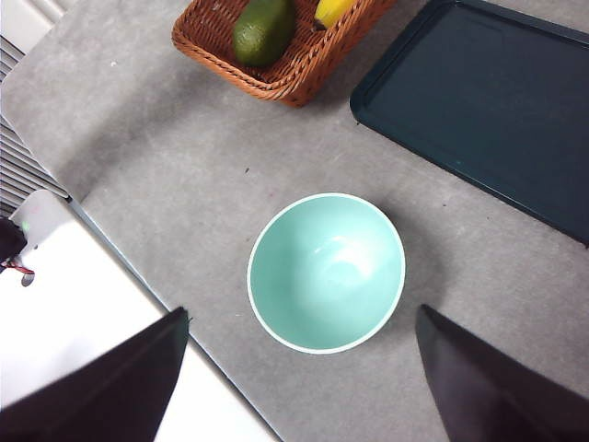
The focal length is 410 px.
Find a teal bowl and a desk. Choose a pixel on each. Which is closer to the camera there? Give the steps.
Teal bowl: at (328, 273), depth: about 35.4 cm
Desk: at (165, 157), depth: about 47.5 cm
Compare the depths: 35.4 < 47.5
Closer: teal bowl
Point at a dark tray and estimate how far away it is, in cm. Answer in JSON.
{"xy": [478, 102], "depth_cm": 36.6}
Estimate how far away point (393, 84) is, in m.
0.403
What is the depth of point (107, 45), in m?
0.596
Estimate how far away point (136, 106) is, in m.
0.525
